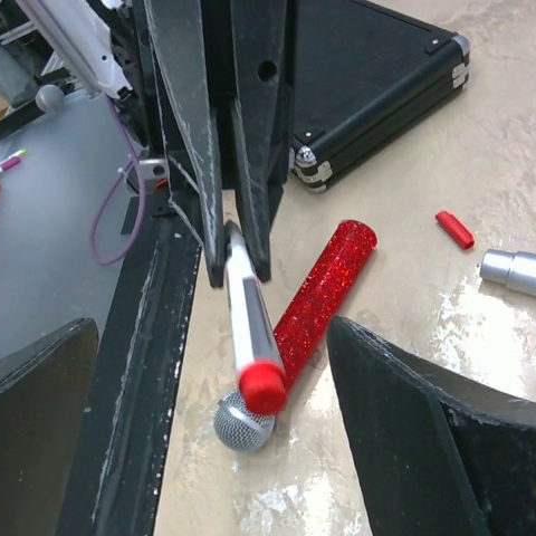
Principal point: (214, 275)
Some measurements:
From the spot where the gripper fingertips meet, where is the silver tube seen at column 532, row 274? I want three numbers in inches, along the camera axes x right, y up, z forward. 9.5, 0.7, 7.0
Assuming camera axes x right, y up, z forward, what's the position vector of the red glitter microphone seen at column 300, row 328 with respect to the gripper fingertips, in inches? 3.0, -1.1, 9.0
